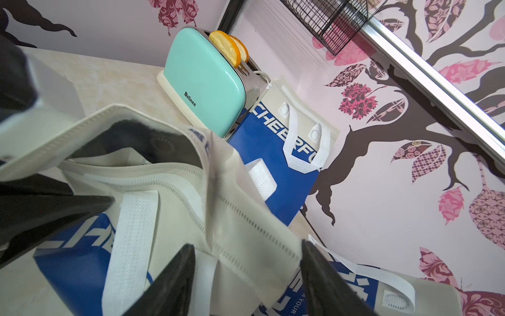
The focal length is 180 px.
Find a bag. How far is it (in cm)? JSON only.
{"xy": [292, 142], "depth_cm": 36.0}
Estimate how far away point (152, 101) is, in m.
0.475
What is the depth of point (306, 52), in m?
0.518
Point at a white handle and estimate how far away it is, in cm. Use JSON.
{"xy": [297, 163], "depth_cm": 36.1}
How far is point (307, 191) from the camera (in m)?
0.374
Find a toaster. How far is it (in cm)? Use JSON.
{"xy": [211, 89], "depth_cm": 43.7}
